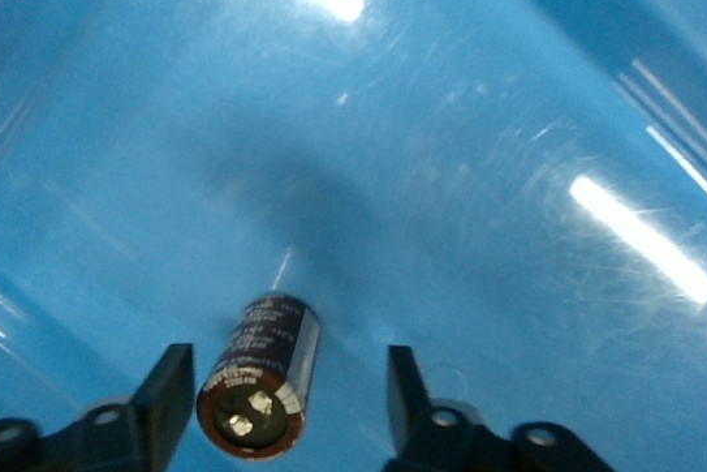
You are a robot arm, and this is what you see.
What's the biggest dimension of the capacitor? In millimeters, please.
53
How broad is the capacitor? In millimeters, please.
28
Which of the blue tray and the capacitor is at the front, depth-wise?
capacitor
